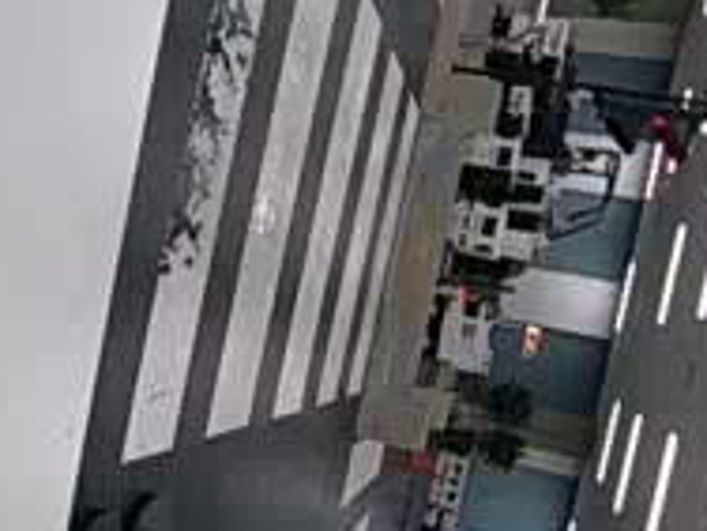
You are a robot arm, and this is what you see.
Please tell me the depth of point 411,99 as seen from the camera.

20.0 feet.

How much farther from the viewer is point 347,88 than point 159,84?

6.6 feet.

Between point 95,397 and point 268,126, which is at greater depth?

Point 268,126.

